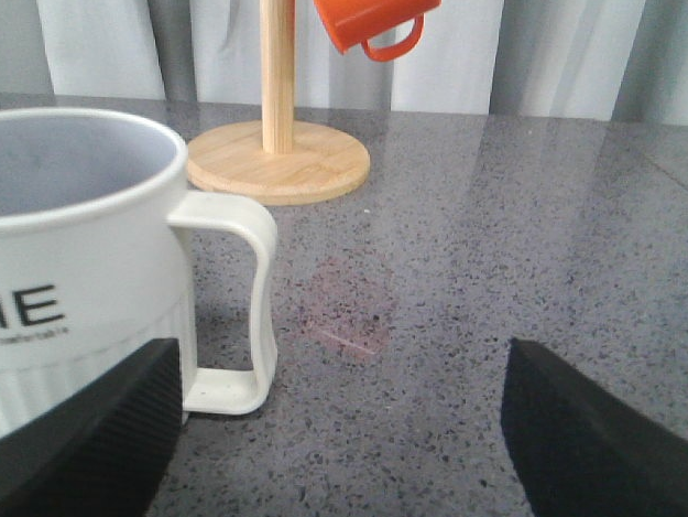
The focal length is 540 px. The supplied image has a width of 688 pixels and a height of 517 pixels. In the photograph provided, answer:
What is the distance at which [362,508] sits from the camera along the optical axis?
169mm

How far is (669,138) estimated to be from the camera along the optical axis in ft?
1.613

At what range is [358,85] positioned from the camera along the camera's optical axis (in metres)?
0.516

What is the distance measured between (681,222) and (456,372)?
0.733 feet

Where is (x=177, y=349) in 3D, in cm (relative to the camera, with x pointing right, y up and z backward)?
(-3.9, -2.1, -12.8)

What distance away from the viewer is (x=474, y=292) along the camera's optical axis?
0.888 ft

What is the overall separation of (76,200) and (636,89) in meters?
0.546

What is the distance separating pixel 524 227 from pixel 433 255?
72 millimetres

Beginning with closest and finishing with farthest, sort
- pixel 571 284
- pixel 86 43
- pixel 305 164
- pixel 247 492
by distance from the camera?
pixel 247 492, pixel 571 284, pixel 305 164, pixel 86 43

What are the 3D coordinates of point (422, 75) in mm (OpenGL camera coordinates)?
(72, 169, -500)

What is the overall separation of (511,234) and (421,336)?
11.7 centimetres

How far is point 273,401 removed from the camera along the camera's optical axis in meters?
0.204

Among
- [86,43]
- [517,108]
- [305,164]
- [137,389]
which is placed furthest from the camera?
[517,108]

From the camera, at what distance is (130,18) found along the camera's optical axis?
47.1 centimetres

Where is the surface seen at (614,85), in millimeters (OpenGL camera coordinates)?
(258, 165, -519)

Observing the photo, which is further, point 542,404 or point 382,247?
point 382,247

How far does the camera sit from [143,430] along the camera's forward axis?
0.104 metres

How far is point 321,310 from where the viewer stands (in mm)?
252

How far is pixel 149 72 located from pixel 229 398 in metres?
0.406

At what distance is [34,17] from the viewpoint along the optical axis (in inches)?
19.59

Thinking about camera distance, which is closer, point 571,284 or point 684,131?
point 571,284

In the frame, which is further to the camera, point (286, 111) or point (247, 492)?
point (286, 111)

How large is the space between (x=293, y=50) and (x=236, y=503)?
0.280m
